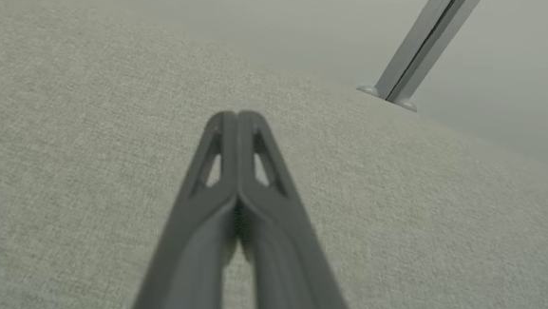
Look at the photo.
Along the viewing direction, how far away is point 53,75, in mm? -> 287 mm
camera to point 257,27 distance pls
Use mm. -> 725 mm
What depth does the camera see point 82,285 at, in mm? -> 197 mm
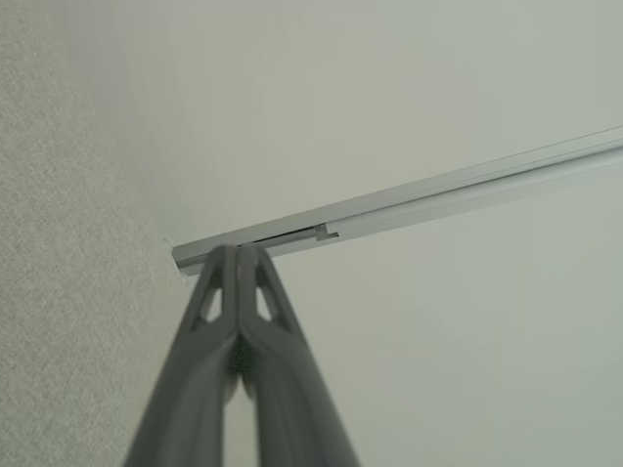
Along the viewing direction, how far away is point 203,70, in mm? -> 648 mm
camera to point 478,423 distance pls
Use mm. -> 938 mm
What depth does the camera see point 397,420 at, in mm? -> 943 mm
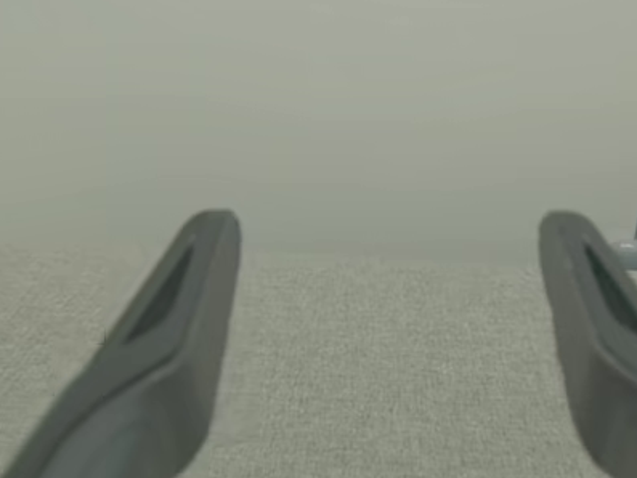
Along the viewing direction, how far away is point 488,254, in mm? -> 764 mm
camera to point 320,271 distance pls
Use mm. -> 441 mm
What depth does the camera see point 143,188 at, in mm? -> 786 mm
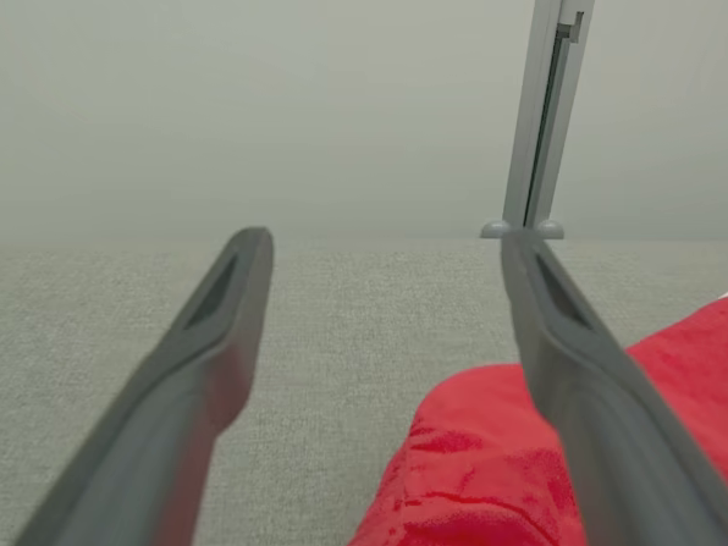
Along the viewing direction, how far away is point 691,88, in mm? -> 682 mm
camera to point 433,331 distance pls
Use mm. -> 343 mm
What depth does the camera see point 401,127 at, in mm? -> 704 mm
